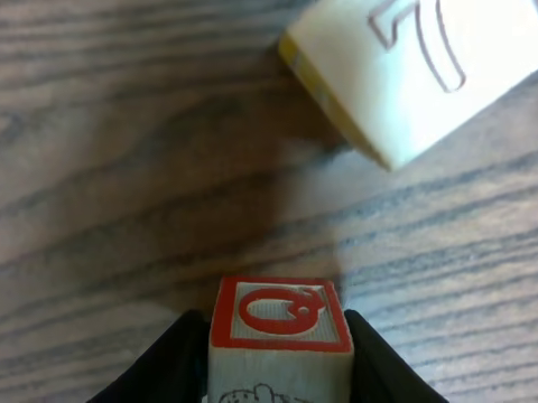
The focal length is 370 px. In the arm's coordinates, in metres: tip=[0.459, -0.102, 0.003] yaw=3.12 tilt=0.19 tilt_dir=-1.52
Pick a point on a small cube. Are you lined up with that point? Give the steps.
Small cube: pixel (278, 316)
Going straight down, the gripper lands at: (258, 330)
Error right in the picture ≈ 0.005 m
Error up in the picture ≈ 0.012 m
Picture right, in the arm's axes = (cos(yaw), sin(yaw)) = (cos(3.12), sin(3.12)) = (-1.000, 0.022)
Picture up, in the arm's axes = (-sin(yaw), cos(yaw)) = (-0.022, -1.000)
Move = error right * picture right + error up * picture up = 0.005 * (-1.000, 0.022) + 0.012 * (-0.022, -1.000) = (-0.005, -0.012) m
Target = tip + move = (0.459, -0.102) + (-0.005, -0.012) = (0.454, -0.114) m
Length of the move = sqrt((-0.005)^2 + (-0.012)^2) = 0.013 m
Lined up (within 0.02 m)? 0.013 < 0.02, so yes
